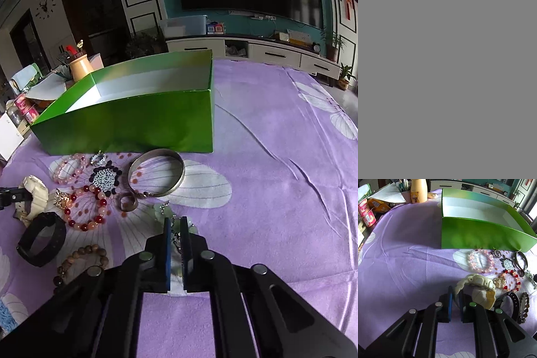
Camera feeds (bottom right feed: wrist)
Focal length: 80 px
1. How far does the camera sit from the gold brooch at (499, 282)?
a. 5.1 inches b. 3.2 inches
a.
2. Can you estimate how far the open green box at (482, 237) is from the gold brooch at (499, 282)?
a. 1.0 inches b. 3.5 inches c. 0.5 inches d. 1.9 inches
b.
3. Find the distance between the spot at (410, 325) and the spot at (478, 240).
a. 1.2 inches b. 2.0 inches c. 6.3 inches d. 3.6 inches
c.
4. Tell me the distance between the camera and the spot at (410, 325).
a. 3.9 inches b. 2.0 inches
b.
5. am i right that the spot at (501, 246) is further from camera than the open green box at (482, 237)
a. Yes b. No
a.
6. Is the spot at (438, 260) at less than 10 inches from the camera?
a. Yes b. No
a.
